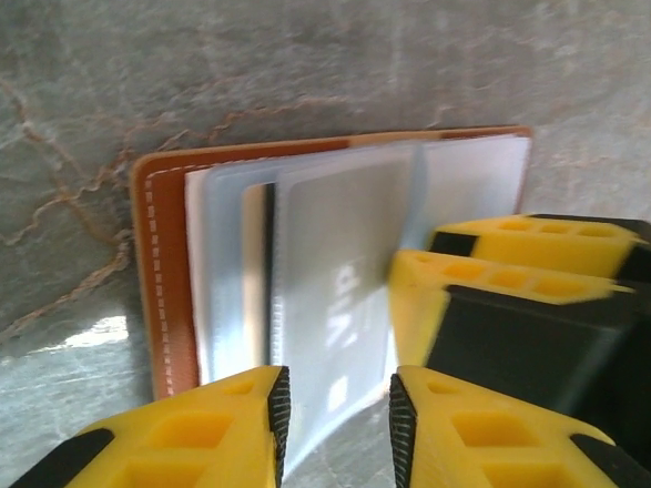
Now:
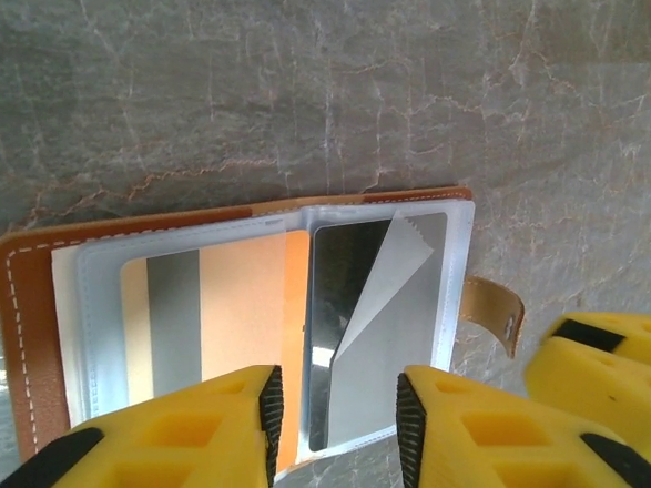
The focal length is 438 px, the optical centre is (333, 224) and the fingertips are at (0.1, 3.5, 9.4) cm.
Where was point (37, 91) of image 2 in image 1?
[121, 21]
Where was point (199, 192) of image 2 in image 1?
[276, 131]
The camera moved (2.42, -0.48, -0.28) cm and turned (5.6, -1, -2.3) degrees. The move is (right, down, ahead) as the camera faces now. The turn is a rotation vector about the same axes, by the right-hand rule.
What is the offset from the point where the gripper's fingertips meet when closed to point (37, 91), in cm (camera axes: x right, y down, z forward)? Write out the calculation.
Match in image 1: (121, 21)
Lens distortion: small
Corrected for the turn = (121, 21) rotated by (-5.6, 1, 2.3) degrees = (146, 65)
Parallax in x = 146 - 37 = 109 px
Pixels from centre = 146 - 333 = -187 px
Depth = (focal length × move right - pixels from centre × move ahead) / parallax = (438 × 2.42 - (-187) × (-0.28)) / 109 = (1059.96 - 52.36) / 109 = 1007.6 / 109 = 9.2 cm
Right of the camera = (x - centre x) × depth / focal length = (37 - 333) × 9.2 / 438 = -6.2 cm
Down from the camera = (y - centre y) × depth / focal length = (91 - 224) × 9.2 / 438 = -2.8 cm
Offset = (right, down, depth) - fingertips = (-6.2, -2.8, 9.2) - (0.1, 3.5, 9.4) = (-6.3, -6.3, -0.2) cm
Is that point where the fingertips would close? no
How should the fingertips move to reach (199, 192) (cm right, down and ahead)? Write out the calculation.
Match in image 1: (276, 131)
Lens distortion: small
Corrected for the turn = (276, 131) rotated by (-5.6, 1, 2.3) degrees = (287, 173)
Parallax in x = 287 - 199 = 88 px
Pixels from centre = 287 - 333 = -46 px
Depth = (focal length × move right - pixels from centre × move ahead) / parallax = (438 × 2.42 - (-46) × (-0.28)) / 88 = (1059.96 - 12.88) / 88 = 1047.08 / 88 = 11.9 cm
Right of the camera = (x - centre x) × depth / focal length = (199 - 333) × 11.9 / 438 = -3.6 cm
Down from the camera = (y - centre y) × depth / focal length = (192 - 224) × 11.9 / 438 = -0.9 cm
Offset = (right, down, depth) - fingertips = (-3.6, -0.9, 11.9) - (0.1, 3.5, 9.4) = (-3.7, -4.4, 2.5) cm
Is that point where the fingertips would close? no
